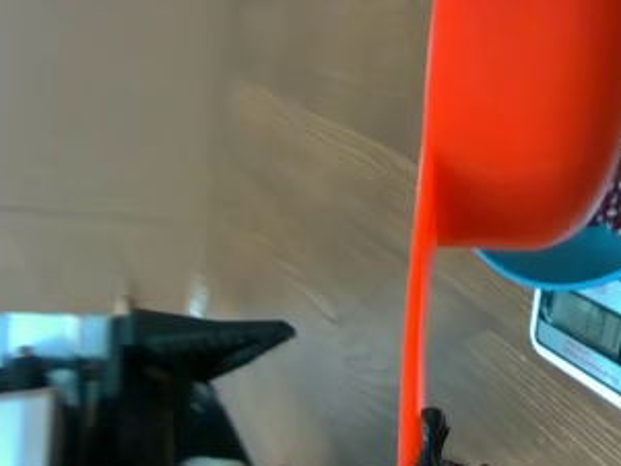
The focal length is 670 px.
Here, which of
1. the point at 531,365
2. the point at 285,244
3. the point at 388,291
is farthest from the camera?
the point at 285,244

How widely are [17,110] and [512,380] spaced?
0.74 meters

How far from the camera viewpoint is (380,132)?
0.57 m

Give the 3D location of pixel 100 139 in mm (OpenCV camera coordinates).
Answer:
(-269, -122, 952)

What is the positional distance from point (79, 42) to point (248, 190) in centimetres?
27.3

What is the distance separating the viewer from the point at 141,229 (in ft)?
3.31

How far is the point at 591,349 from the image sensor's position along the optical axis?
30.8cm

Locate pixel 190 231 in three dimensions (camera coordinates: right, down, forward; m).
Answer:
(-0.169, 0.000, 1.035)

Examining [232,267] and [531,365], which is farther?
[232,267]

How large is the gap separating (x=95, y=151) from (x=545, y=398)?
75.1 cm

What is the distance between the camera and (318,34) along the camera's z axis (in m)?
0.71

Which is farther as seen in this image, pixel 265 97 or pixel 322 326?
pixel 265 97

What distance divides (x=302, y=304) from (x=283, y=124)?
212 millimetres

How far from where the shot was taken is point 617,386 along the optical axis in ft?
0.96

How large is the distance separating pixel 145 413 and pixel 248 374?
1.695ft

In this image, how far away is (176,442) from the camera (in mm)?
350

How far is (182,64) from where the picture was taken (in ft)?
3.12

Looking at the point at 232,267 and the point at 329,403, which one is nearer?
the point at 329,403

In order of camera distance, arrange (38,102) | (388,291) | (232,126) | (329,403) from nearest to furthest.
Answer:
(388,291), (329,403), (38,102), (232,126)

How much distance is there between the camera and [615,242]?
25.4 cm

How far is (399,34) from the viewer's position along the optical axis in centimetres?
54.6

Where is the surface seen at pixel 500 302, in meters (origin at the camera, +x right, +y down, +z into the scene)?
(0.118, 0.043, 0.403)

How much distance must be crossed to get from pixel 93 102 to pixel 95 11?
0.368 feet
